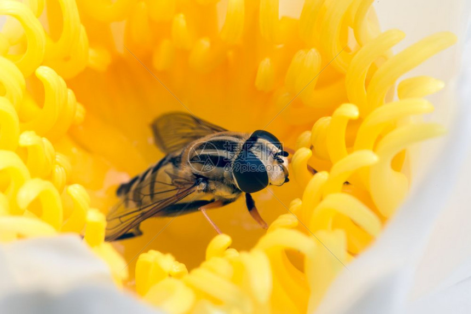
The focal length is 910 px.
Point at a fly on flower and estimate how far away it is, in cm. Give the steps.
Location: (197, 173)
Endpoints: (107, 216), (280, 144)
Size in pixels = sqrt((280 - 107)^2 + (216 - 144)^2) = 187 px
Actual size: about 1.1 cm
Distance from the camera = focal length * actual size / size in pixels = 910 * 1.1 / 187 = 5.4 cm
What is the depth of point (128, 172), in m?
0.063
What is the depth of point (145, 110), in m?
0.064
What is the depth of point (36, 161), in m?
0.052
